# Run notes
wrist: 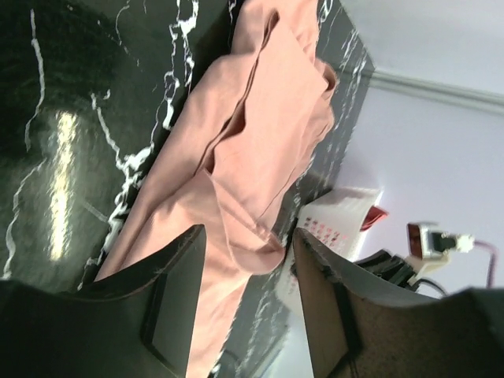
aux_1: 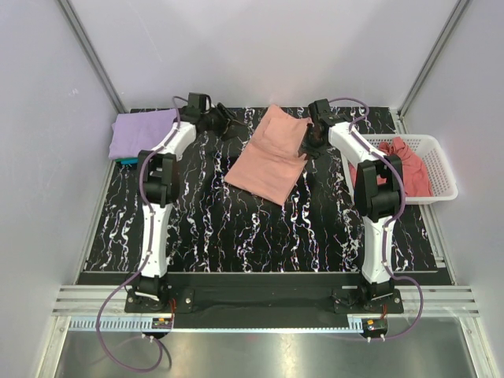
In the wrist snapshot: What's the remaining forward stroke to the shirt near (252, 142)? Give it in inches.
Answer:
4.9 inches
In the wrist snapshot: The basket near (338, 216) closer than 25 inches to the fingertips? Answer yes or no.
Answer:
yes
